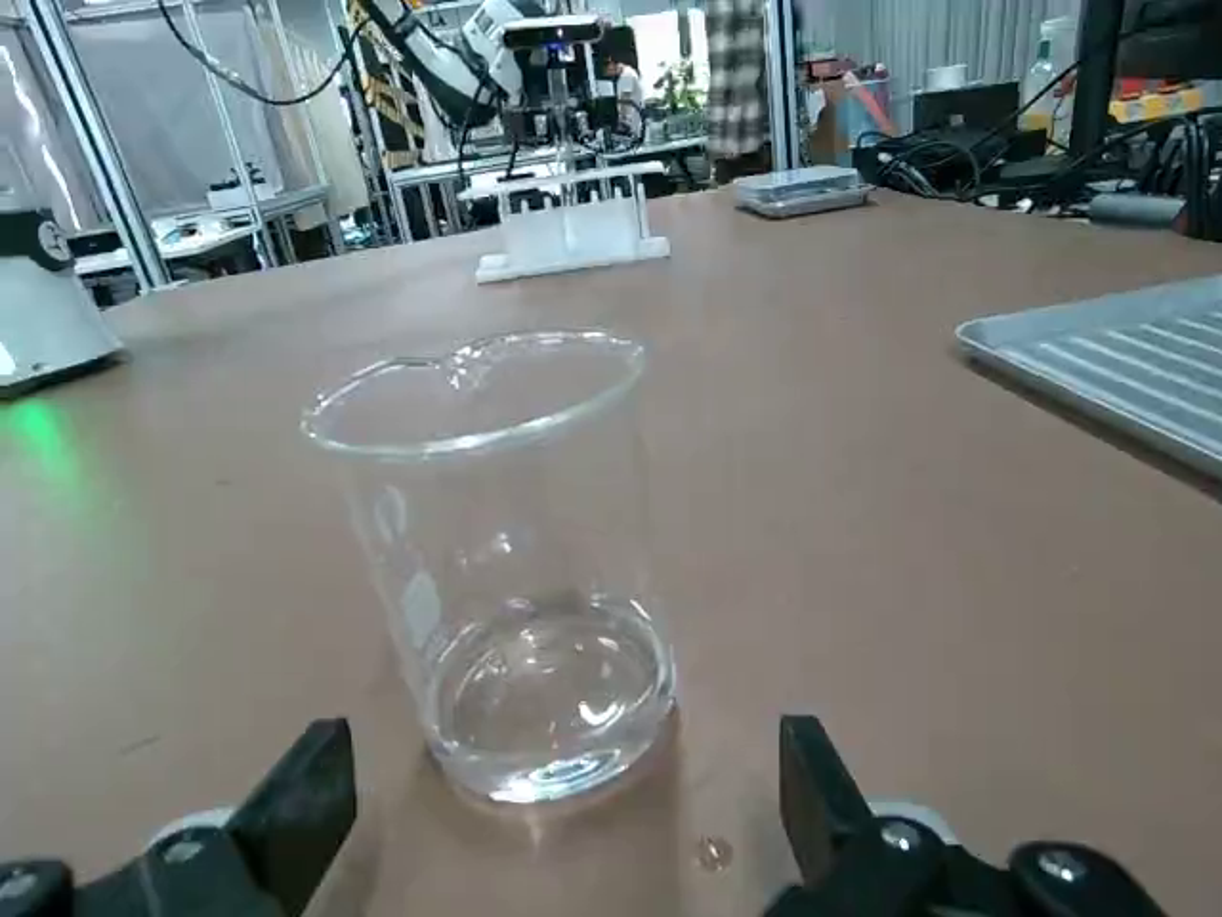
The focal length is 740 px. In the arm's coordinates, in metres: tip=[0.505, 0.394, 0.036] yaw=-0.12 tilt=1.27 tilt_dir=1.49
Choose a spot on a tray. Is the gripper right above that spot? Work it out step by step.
Tray: at (1131, 358)
Spot straight below the gripper: (597, 833)
Error right in the picture ≈ 0.265 m
Error up in the picture ≈ 0.235 m
Picture right, in the arm's axes = (cos(yaw), sin(yaw)) = (cos(-0.12), sin(-0.12)) = (0.993, -0.120)
Picture up, in the arm's axes = (-sin(yaw), cos(yaw)) = (0.120, 0.993)
Move = error right × picture right + error up × picture up = 0.265 × (0.993, -0.120) + 0.235 × (0.120, 0.993) = (0.291, 0.202) m
Target = tip + move = (0.505, 0.394) + (0.291, 0.202) = (0.796, 0.596) m
Distance to move = √(0.291² + 0.202²) = 0.354 m
Lined up (within 0.02 m)? 0.354 ≥ 0.02, so no
